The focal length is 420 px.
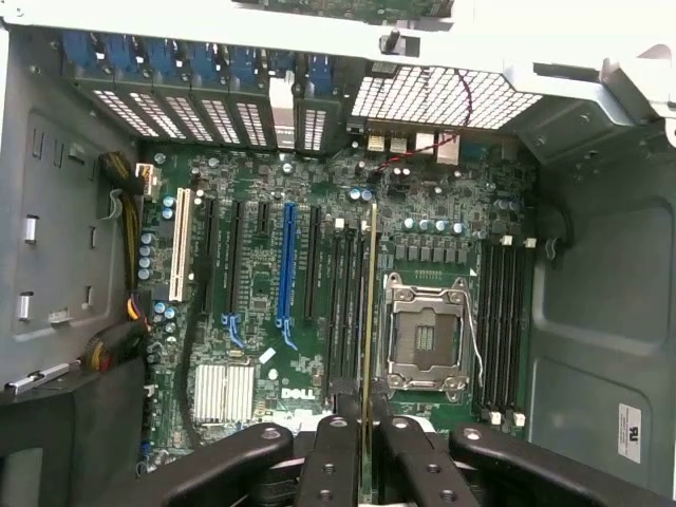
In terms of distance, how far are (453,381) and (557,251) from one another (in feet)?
0.440

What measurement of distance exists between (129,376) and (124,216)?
4.58 inches

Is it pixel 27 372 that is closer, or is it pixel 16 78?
pixel 16 78

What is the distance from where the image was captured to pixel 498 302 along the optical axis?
1.143 feet

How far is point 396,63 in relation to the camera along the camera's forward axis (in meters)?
0.194

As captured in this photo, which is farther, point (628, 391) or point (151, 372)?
point (151, 372)

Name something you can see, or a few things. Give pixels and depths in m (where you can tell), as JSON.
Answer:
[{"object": "CPU socket", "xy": [425, 338], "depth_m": 0.342}, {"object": "motherboard", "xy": [265, 318], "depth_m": 0.334}, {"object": "ram", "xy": [370, 318]}]

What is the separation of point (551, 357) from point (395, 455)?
281 mm

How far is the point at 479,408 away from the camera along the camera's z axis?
340 mm

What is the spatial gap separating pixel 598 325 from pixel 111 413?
0.320m

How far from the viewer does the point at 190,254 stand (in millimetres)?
331

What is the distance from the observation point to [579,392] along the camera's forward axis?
0.290m

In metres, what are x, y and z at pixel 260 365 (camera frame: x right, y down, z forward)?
(-0.061, 0.086, 0.332)

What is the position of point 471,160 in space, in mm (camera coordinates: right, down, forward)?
(114, -83, 351)

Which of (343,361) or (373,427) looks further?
(343,361)

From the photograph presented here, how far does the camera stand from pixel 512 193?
355 mm

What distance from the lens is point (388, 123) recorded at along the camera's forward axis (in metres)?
0.309

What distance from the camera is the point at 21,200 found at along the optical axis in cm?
19.8
